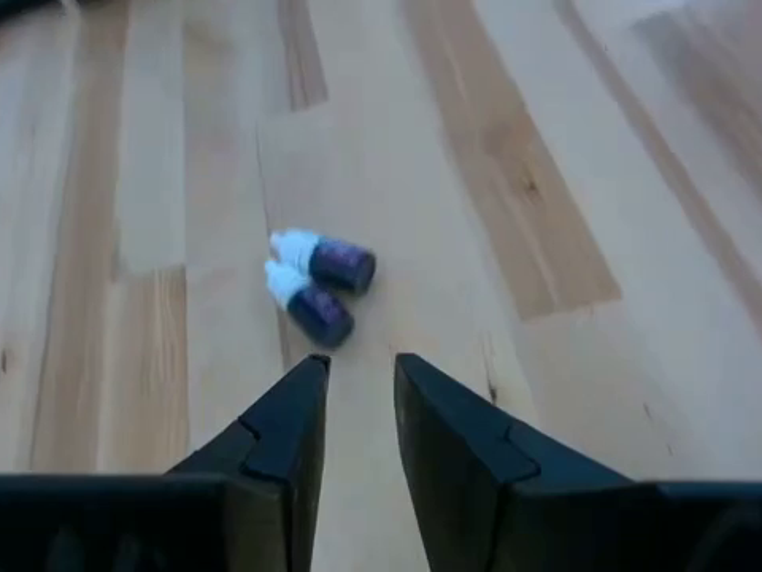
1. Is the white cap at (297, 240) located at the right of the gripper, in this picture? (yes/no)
No.
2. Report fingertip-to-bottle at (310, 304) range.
98mm.
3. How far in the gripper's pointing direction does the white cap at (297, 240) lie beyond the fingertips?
121mm.
